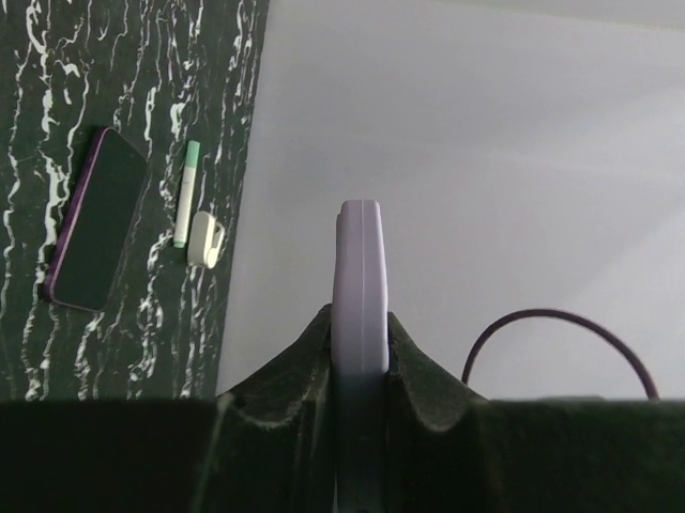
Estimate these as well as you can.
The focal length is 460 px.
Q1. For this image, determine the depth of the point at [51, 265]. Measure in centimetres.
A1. 34.9 cm.

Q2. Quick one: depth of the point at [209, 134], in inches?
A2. 23.2 in.

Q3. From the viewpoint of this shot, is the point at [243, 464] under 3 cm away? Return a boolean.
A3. False

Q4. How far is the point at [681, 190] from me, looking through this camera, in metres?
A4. 0.697 m.

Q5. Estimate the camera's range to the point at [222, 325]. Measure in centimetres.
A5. 72.8 cm.

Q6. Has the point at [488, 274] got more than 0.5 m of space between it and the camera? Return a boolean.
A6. True

